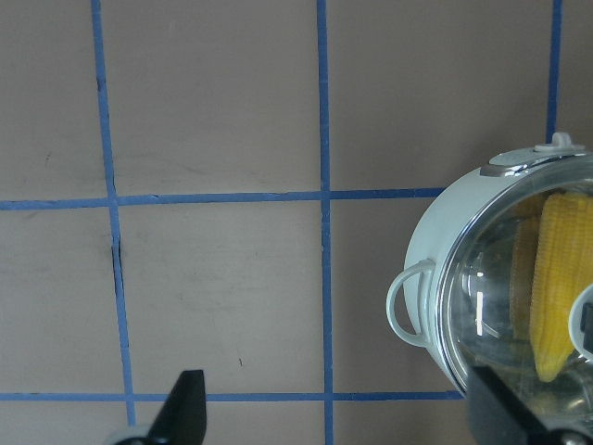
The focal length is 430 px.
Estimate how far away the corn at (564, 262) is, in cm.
40.9
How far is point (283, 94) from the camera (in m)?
0.460
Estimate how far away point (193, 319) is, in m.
0.500
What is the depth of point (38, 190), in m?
0.486
